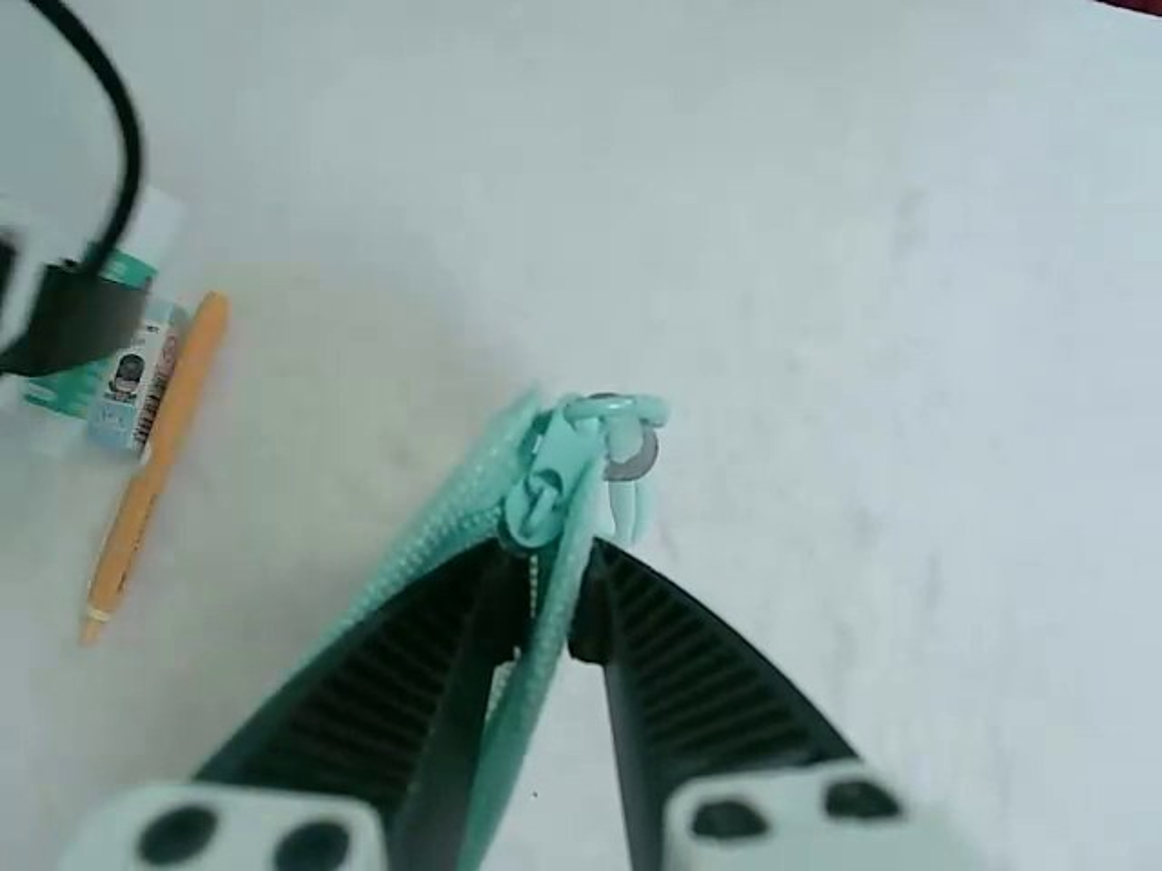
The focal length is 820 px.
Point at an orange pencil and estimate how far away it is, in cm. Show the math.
Pixel: (153, 465)
Endpoints: (91, 640), (218, 293)
Apparent size = √((218 − 91)² + (640 − 293)²) = 370 px
Physical size ≈ 13.3 cm
Depth = focal length × physical size / apparent size = 820 × 13.3 / 370 = 29.5 cm
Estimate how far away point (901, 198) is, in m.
0.332
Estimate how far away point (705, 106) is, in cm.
33.1
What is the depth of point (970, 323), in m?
0.327
